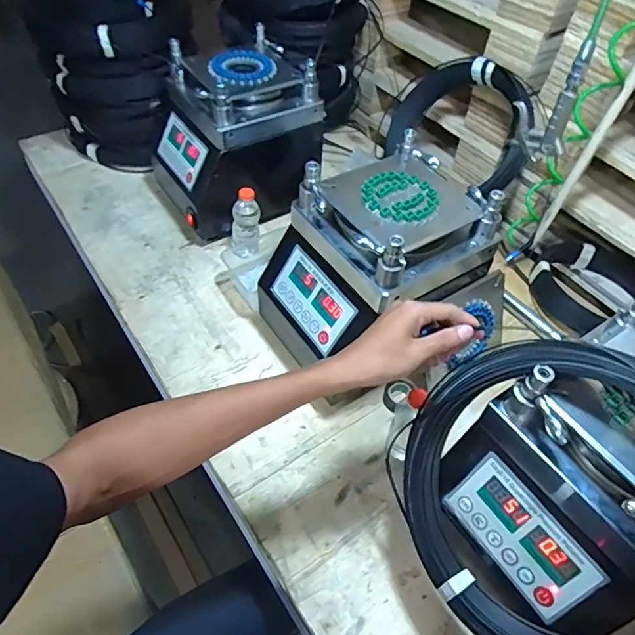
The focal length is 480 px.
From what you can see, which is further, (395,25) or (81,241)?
(395,25)

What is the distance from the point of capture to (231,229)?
94.3 cm

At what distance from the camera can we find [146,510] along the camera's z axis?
48.79 inches

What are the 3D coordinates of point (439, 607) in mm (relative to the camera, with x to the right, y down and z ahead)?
(149, 353, 574)

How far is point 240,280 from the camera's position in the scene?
0.89 metres

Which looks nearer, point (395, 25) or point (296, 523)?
point (296, 523)

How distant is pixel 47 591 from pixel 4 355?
1.675 feet

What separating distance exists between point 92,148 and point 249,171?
15.87 inches

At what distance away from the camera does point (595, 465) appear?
441mm

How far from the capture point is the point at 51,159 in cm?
108.5

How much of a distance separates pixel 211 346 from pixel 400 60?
3.222 ft

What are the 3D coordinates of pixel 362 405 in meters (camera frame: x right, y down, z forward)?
(0.071, 0.138, 0.745)

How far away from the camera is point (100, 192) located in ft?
3.37

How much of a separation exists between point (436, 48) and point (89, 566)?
1323 millimetres

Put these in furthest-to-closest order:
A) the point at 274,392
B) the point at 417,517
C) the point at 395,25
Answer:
the point at 395,25 > the point at 417,517 > the point at 274,392

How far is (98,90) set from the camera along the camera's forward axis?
37.75 inches

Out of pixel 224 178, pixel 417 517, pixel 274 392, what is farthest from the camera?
pixel 224 178

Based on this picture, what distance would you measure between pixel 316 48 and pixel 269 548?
0.99 m

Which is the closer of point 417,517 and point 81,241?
point 417,517

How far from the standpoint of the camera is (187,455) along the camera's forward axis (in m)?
0.44

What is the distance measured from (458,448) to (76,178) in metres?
0.97

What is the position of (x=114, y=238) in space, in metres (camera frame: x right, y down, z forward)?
(-0.398, -0.155, 0.957)

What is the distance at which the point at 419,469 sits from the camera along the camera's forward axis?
0.53 metres
